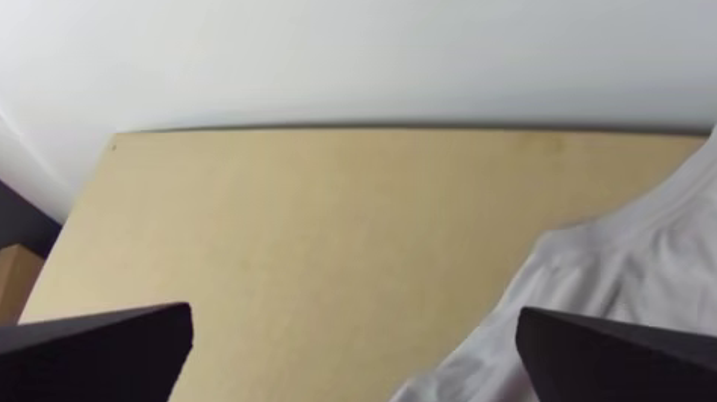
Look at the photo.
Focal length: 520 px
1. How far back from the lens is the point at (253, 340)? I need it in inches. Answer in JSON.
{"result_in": 16}
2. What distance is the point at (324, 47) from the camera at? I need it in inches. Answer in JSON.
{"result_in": 17}
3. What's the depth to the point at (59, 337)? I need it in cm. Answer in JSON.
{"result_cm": 6}
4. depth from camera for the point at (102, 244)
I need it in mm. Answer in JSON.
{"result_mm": 578}
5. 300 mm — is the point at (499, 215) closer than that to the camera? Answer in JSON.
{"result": false}
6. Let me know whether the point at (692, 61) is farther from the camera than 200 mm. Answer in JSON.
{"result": true}
